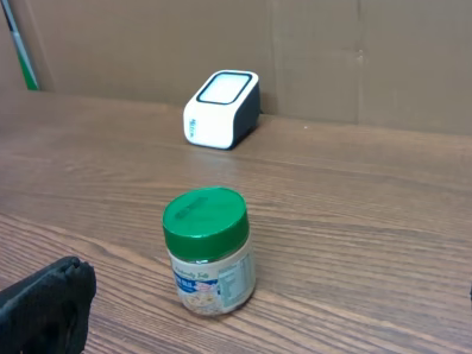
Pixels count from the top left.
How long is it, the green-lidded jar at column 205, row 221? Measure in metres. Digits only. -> 0.100
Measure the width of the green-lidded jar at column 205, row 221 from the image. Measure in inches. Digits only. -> 2.4
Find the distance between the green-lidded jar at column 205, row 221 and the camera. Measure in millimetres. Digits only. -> 289
